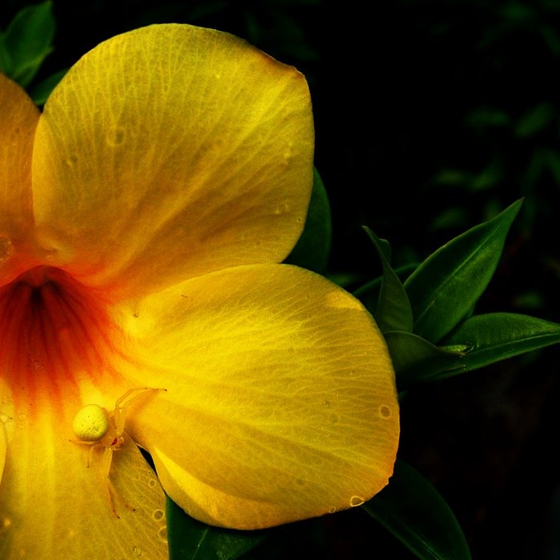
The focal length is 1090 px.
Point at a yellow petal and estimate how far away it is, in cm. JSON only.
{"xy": [263, 395], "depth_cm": 13.7}
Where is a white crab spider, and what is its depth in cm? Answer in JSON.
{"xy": [106, 432], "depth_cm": 14.5}
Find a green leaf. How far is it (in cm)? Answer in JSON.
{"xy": [508, 337], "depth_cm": 15.9}
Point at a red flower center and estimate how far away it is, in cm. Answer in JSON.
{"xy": [47, 332], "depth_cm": 17.0}
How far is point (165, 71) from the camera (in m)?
0.130
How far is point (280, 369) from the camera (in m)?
0.137
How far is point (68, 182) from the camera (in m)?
0.134
